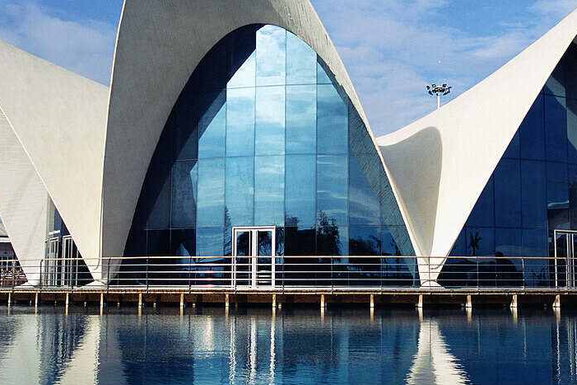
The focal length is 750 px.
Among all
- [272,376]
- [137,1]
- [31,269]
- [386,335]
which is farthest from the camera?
[31,269]

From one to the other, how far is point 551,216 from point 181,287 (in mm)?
11824

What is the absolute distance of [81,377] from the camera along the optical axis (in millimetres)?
9106

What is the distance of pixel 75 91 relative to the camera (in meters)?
26.4

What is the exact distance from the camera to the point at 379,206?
2300cm

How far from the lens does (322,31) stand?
21279 millimetres

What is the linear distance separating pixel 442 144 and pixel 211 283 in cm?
867

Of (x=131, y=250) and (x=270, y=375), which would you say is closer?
(x=270, y=375)

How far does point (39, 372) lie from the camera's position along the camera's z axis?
9.62 m

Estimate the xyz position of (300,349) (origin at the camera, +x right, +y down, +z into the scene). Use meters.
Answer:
(0.20, 2.47, 11.87)

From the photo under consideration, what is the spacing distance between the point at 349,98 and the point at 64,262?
38.8 feet

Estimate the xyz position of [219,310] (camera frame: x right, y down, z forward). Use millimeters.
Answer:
(-1919, 3278, 20999)

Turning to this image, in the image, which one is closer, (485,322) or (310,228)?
(485,322)

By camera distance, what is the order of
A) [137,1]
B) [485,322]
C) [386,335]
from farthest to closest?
1. [137,1]
2. [485,322]
3. [386,335]

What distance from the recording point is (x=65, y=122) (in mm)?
25149

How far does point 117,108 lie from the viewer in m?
23.7

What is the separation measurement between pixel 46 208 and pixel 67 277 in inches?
130

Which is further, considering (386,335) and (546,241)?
(546,241)

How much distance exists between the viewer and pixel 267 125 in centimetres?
2434

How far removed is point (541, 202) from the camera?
76.5 ft

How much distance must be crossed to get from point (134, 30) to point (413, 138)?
33.4 ft

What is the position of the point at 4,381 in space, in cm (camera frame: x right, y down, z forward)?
(-331, 220, 892)

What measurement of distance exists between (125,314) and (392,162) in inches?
395
